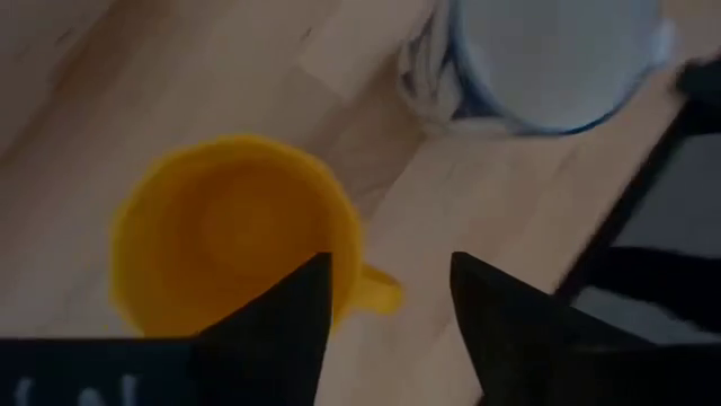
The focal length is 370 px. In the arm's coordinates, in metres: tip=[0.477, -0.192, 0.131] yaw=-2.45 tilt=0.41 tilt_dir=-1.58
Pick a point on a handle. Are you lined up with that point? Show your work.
Handle: at (377, 290)
Going straight down, the gripper lands at: (367, 253)
Error right in the image ≈ 0.008 m
Error up in the image ≈ -0.018 m
Image right, in the arm's axes = (cos(yaw), sin(yaw)) = (cos(-2.45), sin(-2.45)) = (-0.770, -0.638)
Image up, in the arm's axes = (-sin(yaw), cos(yaw)) = (0.638, -0.770)
Move = error right · image right + error up · image up = 0.008 · (-0.770, -0.638) + (-0.018) · (0.638, -0.770) = (-0.018, 0.009) m
Target = tip + move = (0.477, -0.192) + (-0.018, 0.009) = (0.459, -0.183) m
Length of the move = √((-0.018)² + 0.009²) = 0.02012 m
Lined up (within 0.02 m)? 0.02012 ≥ 0.02, so no
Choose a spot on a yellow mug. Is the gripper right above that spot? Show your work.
Yellow mug: at (231, 230)
Going straight down, the gripper lands at: (367, 253)
Error right in the image ≈ -0.056 m
Error up in the image ≈ 0.002 m
Image right, in the arm's axes = (cos(yaw), sin(yaw)) = (cos(-2.45), sin(-2.45)) = (-0.770, -0.638)
Image up, in the arm's axes = (-sin(yaw), cos(yaw)) = (0.638, -0.770)
Move = error right · image right + error up · image up = -0.056 · (-0.770, -0.638) + 0.002 · (0.638, -0.770) = (0.044, 0.034) m
Target = tip + move = (0.477, -0.192) + (0.044, 0.034) = (0.521, -0.158) m
Length of the move = √(0.044² + 0.034²) = 0.056 m
Lined up (within 0.02 m)? 0.056 ≥ 0.02, so no
